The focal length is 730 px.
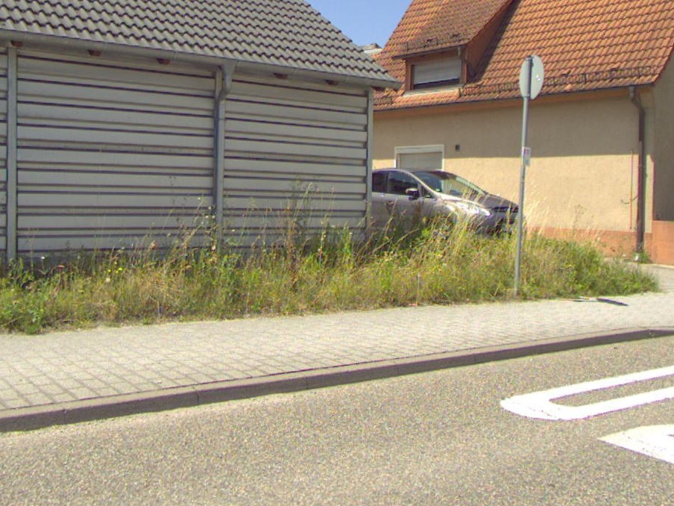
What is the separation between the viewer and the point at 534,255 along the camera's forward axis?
12.2m

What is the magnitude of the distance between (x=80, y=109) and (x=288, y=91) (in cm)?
313

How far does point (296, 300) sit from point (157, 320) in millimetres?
1837

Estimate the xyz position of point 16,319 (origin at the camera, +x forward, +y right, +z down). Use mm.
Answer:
(6580, -3008, 626)

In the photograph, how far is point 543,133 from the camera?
65.5 feet

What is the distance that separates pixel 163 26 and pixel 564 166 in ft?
43.4

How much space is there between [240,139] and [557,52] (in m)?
13.0

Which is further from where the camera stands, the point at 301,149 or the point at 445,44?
the point at 445,44

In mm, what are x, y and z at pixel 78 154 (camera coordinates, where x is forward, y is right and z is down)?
(8349, -3074, -1110)

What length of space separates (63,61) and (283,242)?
133 inches

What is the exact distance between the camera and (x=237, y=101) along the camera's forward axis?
9748mm

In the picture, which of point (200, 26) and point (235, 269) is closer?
point (235, 269)

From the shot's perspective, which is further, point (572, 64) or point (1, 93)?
point (572, 64)

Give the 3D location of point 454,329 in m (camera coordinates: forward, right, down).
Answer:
(8.00, 1.16, 0.74)

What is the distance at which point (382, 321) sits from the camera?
8.05 metres

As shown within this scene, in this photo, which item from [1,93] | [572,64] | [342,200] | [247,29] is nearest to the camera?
[1,93]

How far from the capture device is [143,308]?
7555mm

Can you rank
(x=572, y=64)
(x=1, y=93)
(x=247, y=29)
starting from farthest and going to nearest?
(x=572, y=64) > (x=247, y=29) > (x=1, y=93)

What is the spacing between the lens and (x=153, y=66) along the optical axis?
893cm

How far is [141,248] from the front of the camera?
25.3 feet

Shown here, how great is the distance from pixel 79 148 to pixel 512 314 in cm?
545

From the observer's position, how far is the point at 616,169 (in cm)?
1883

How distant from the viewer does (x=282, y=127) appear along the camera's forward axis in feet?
33.7
